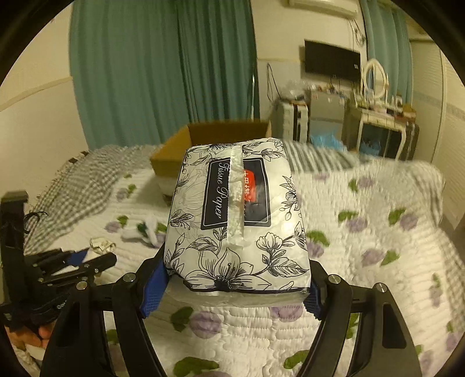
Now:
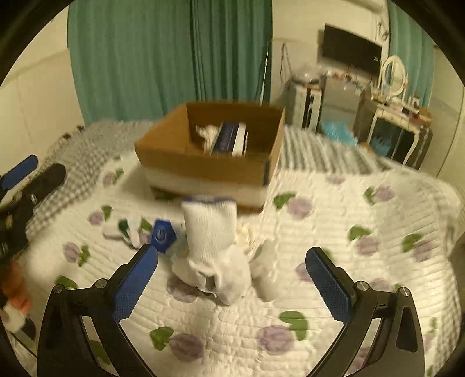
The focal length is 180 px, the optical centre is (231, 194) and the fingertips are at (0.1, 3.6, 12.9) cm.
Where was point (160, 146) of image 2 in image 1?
[173, 157]
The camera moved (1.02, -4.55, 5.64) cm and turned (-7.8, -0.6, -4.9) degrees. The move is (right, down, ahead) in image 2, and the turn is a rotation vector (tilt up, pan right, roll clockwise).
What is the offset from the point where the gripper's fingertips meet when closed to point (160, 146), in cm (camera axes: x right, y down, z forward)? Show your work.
Same point in image 1: (173, 157)
Lens distortion: too large to triangulate
Depth by eye ~ 31.6 cm
Right of the camera ~ -13.7 cm
Down from the camera ~ -9.3 cm
Offset = (right, down, depth) - fingertips = (-13.7, -9.3, 31.6) - (0.1, 3.6, 12.9) = (-13.8, -12.9, 18.7) cm
Is that point where the fingertips would close? no
